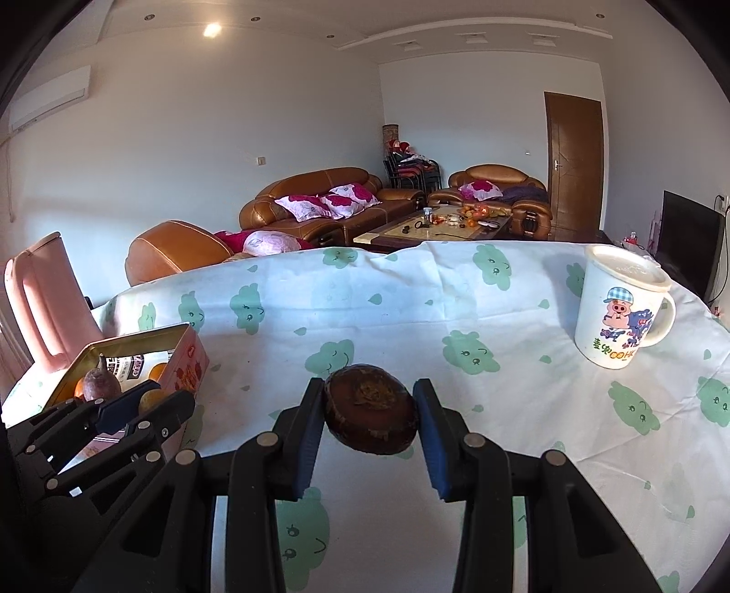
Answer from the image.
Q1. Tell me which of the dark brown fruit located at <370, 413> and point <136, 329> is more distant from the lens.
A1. Point <136, 329> is further away.

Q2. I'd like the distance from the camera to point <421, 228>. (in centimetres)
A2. It's roughly 177.5 cm from the lens.

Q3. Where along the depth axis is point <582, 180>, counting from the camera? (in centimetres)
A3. That's 281.3 cm.

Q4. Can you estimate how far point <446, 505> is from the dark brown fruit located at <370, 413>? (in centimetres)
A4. I'd say 9.0 cm.

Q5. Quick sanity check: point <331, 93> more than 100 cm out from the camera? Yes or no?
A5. Yes.

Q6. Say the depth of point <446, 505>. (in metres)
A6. Around 0.129 m.

